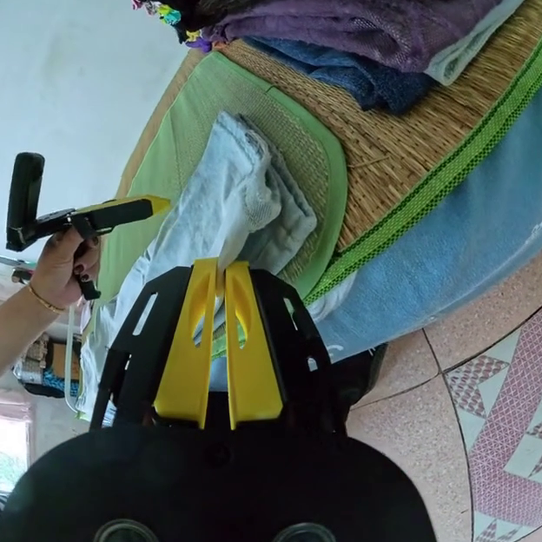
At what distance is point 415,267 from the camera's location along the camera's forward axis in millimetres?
182

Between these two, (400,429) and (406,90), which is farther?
(400,429)

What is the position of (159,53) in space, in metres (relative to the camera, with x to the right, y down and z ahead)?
(-0.452, -1.003, 0.770)

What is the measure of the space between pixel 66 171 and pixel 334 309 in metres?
1.604

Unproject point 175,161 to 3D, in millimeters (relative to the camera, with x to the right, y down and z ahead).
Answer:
(-243, -293, 577)

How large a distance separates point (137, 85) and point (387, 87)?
1.248m

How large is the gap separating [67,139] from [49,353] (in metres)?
2.970

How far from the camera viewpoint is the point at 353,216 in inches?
7.81

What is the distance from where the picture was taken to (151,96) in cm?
93.0

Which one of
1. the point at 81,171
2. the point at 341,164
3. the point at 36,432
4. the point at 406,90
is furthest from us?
the point at 36,432

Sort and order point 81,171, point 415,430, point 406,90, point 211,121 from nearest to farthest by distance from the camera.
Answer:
point 406,90, point 211,121, point 415,430, point 81,171

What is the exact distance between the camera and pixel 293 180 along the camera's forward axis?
252 millimetres

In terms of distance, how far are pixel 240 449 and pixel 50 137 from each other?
1.577 metres

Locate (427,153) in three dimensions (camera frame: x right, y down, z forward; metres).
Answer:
(0.121, -0.084, 0.154)

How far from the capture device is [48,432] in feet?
7.126

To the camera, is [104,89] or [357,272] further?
[104,89]

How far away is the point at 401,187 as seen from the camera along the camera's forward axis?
0.168 meters

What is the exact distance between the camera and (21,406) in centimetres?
200.9

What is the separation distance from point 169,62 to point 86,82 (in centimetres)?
41.9

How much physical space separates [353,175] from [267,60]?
336 millimetres

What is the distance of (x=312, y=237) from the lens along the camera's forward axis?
0.225 m

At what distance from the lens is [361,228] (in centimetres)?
19.1
